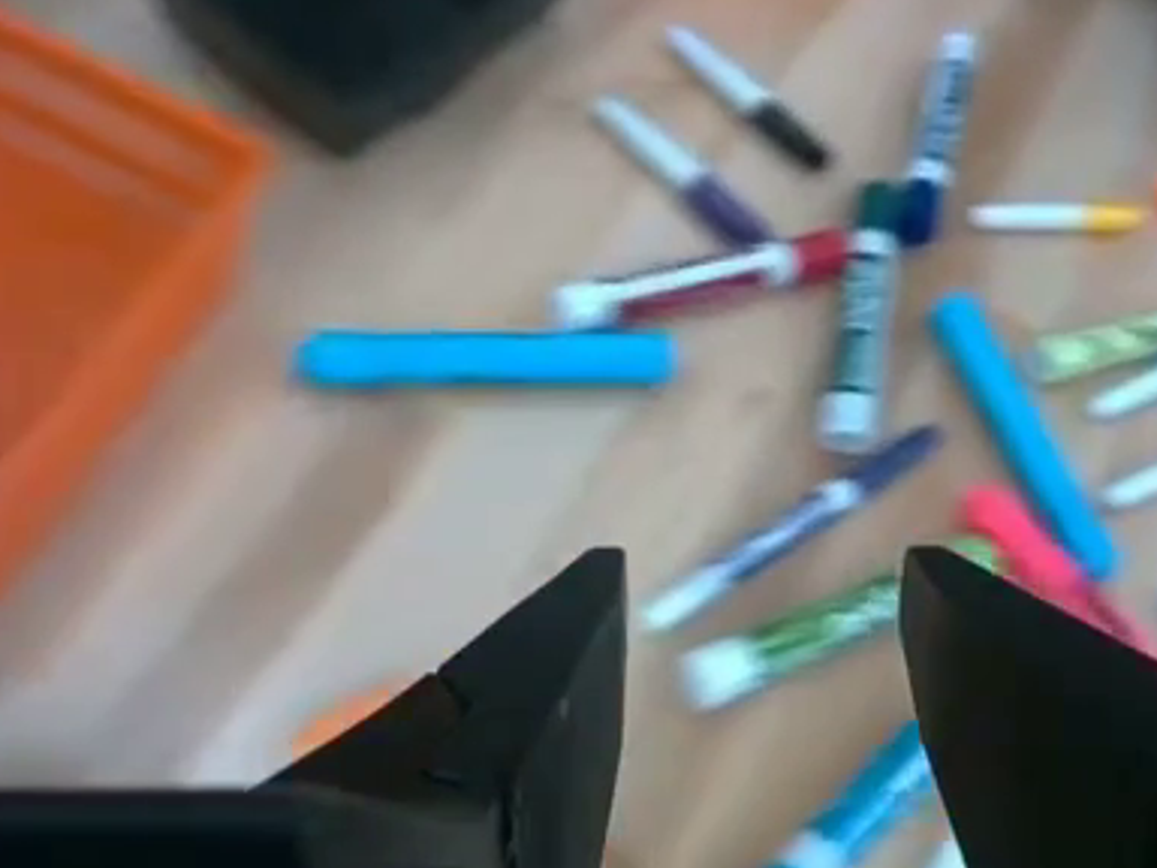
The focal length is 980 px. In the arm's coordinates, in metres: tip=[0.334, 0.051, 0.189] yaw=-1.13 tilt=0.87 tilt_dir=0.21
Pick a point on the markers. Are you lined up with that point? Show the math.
Markers: at (863, 330)
Spot straight below the gripper: (544, 814)
Offset right in the picture: about 0.106 m
Offset up in the picture: about 0.170 m
Picture right, in the arm's axes = (cos(yaw), sin(yaw)) = (cos(-1.13), sin(-1.13)) = (0.427, -0.904)
Picture up, in the arm's axes = (-sin(yaw), cos(yaw)) = (0.904, 0.427)
Move = offset right * picture right + offset up * picture up = 0.106 * (0.427, -0.904) + 0.170 * (0.904, 0.427) = (0.199, -0.023) m
Target = tip + move = (0.334, 0.051) + (0.199, -0.023) = (0.533, 0.028) m
Length of the move = sqrt(0.199^2 + (-0.023)^2) = 0.200 m
Lined up (within 0.02 m)? 0.200 >= 0.02, so no
